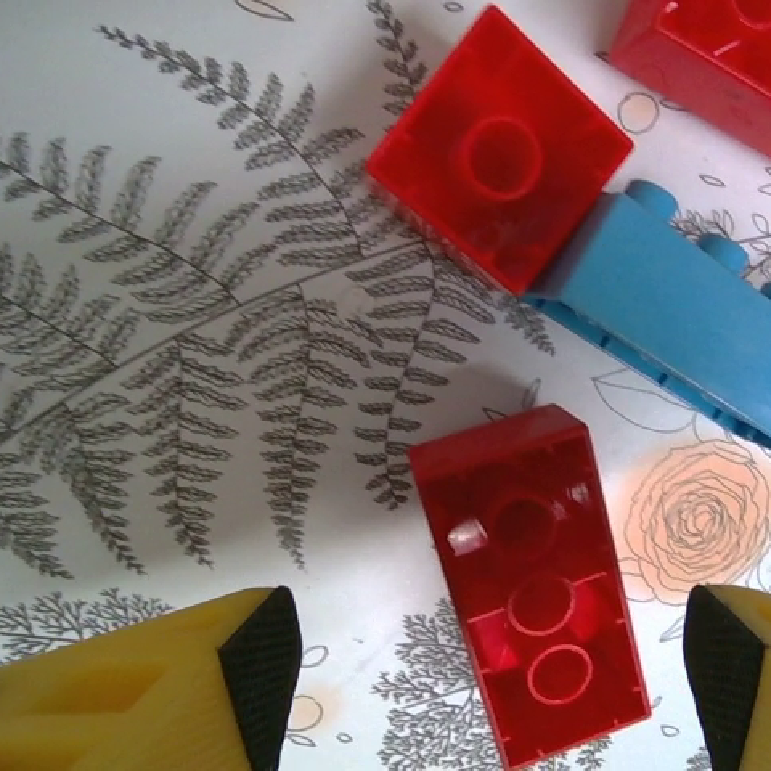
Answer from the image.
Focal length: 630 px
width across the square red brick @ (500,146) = 3.2cm
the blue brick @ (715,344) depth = 10.3cm
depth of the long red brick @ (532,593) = 11.4cm
